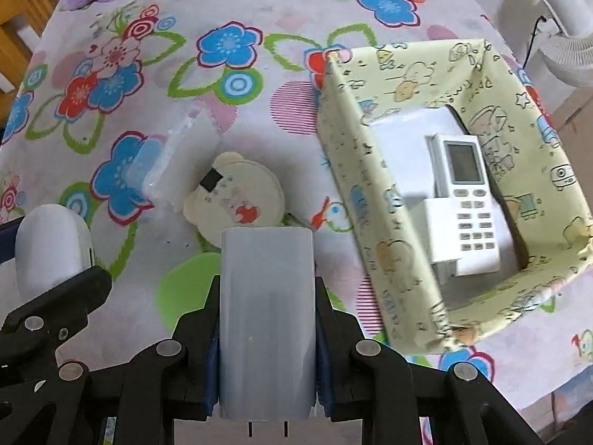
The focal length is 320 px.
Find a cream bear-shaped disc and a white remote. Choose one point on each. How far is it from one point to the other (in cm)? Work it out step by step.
Cream bear-shaped disc: pixel (238, 202), depth ≈ 25.4 cm
White remote: pixel (470, 202), depth ≈ 22.4 cm
Difference across the image ≈ 18.6 cm
Depth difference = 25.4 − 22.4 = 3.0 cm
Straight-line distance = √(difference across the image² + depth difference²) = √(18.6² + 3.0²) = 18.8 cm
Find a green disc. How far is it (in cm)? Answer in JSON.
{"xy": [185, 292], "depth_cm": 23.9}
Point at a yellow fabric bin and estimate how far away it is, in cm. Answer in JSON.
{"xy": [353, 171], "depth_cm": 20.3}
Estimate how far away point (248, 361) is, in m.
0.079
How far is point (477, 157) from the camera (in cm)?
23.6
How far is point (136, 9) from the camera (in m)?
0.381
